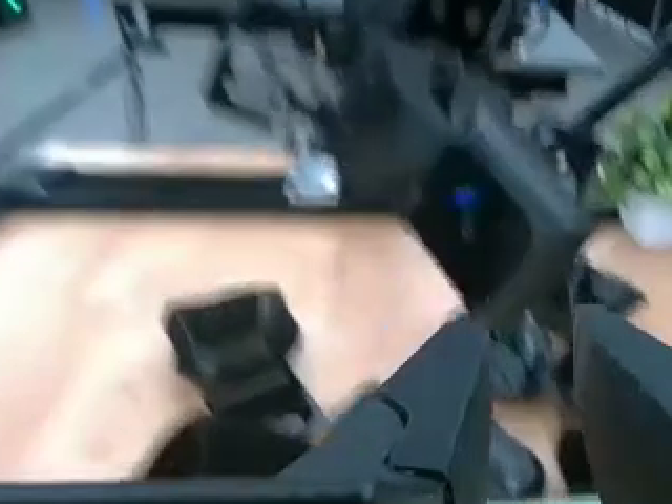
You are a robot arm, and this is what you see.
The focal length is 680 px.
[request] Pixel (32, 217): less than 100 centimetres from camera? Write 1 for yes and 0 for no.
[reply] 1
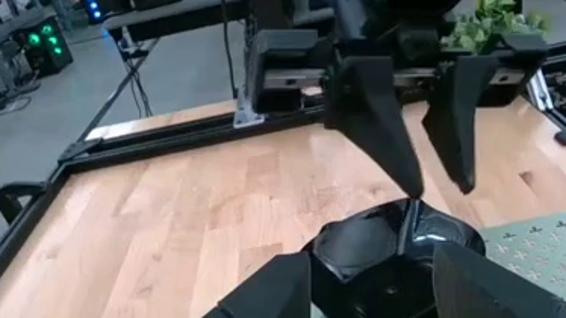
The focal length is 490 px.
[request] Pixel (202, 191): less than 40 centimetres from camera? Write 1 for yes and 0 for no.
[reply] 0
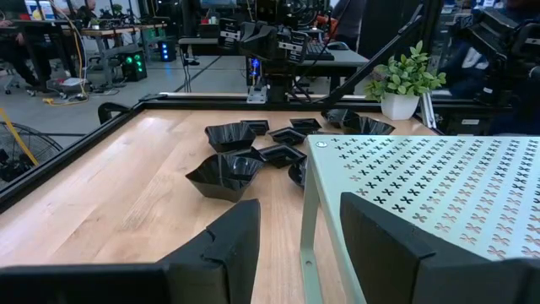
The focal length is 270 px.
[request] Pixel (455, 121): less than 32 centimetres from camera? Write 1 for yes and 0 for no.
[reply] 0
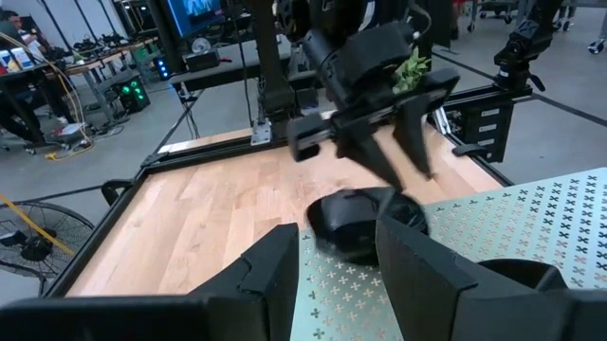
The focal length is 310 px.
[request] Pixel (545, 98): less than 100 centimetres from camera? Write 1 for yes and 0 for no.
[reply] 0
